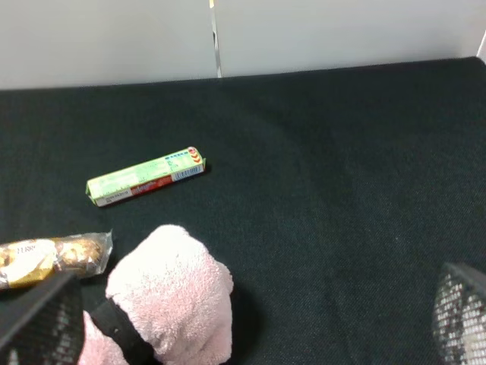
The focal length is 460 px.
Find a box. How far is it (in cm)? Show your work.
Location: (144, 177)
Edges: (141, 162), (150, 190)
Span in the image = sqrt((150 - 141)**2 + (190 - 162)**2) = 29 px
Physical span ~ 3.4 cm
Depth = focal length * physical span / span in the image = 460 * 3.4 / 29 = 53.9 cm
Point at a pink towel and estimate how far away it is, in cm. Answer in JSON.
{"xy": [171, 300], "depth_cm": 34.8}
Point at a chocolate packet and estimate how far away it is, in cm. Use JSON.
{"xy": [49, 258], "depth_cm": 43.2}
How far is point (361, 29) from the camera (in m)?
0.65
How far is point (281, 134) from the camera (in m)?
0.58
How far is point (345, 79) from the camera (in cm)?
65.2
